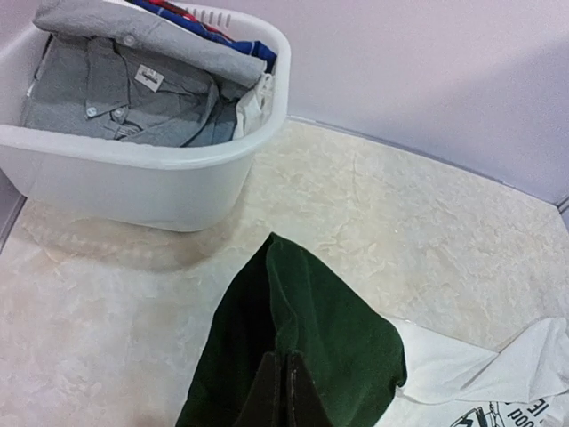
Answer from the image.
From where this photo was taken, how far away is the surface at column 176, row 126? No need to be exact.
0.31 m
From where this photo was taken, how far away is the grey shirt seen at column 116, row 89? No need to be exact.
0.29 m
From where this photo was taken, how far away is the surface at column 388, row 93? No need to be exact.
0.44 m
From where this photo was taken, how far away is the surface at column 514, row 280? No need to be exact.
0.40 m
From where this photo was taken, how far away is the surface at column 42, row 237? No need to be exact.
0.26 m
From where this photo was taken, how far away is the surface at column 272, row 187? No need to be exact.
0.38 m
